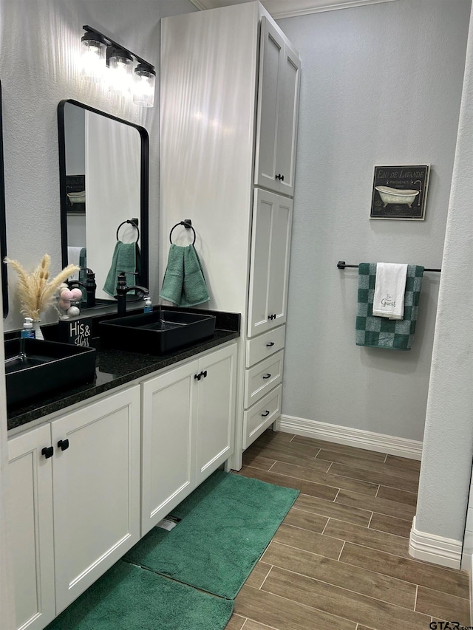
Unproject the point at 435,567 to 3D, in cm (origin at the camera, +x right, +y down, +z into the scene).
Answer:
(87, 110, 213)

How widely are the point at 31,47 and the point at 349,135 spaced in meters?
1.94

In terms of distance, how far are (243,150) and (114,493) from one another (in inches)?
71.2

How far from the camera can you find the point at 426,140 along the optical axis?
9.59ft

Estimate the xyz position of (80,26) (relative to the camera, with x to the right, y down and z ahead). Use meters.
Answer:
(-0.68, -1.26, 2.13)

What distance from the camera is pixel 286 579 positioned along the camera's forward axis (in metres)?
2.01

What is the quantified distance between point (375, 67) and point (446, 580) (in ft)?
9.17

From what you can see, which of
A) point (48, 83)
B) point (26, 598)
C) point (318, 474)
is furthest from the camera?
point (318, 474)

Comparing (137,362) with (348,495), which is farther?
(348,495)

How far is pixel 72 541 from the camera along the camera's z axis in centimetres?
161

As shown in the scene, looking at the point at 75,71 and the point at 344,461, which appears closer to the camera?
the point at 75,71

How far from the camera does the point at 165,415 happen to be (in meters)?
2.11

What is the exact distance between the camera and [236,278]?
9.02 feet

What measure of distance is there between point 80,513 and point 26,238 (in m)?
1.08

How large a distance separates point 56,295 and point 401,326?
2.01m

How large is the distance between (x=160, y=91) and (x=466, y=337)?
207 centimetres

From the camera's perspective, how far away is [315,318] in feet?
11.0

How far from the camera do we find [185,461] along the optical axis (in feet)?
7.64

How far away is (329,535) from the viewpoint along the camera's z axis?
7.62 ft

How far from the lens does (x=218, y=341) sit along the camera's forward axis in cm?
251

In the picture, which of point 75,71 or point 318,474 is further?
point 318,474

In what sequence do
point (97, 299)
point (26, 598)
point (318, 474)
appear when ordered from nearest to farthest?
point (26, 598)
point (97, 299)
point (318, 474)

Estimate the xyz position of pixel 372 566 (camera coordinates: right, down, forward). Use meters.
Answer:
(0.59, 1.09, 2.12)
